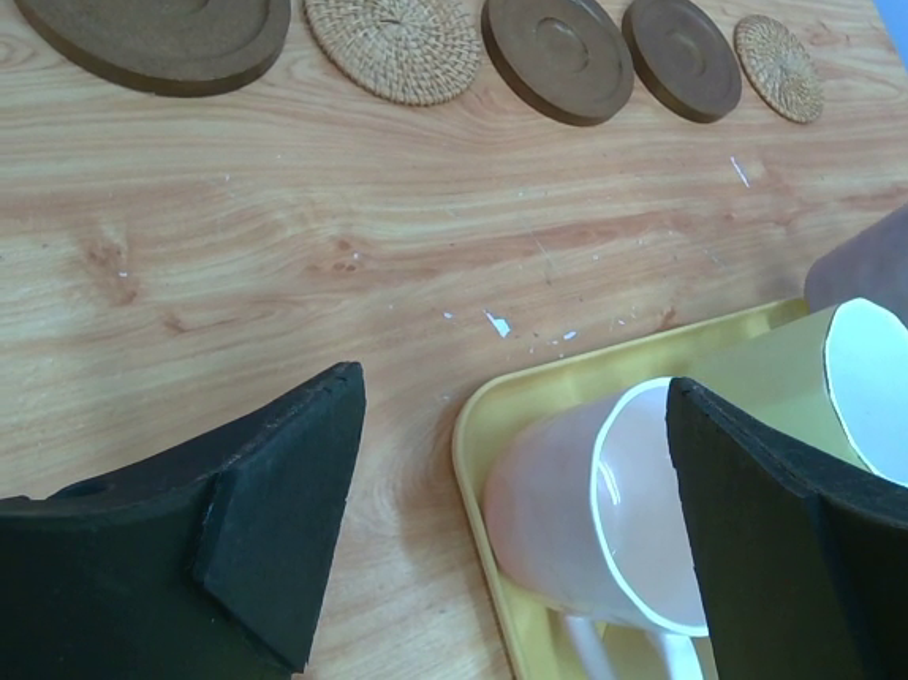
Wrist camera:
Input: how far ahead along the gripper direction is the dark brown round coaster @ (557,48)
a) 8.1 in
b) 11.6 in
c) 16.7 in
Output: b
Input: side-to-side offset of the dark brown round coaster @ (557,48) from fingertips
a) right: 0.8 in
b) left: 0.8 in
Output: a
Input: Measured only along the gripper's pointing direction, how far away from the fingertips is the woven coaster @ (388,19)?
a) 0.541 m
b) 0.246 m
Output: b
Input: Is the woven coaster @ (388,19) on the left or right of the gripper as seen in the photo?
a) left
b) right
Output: a
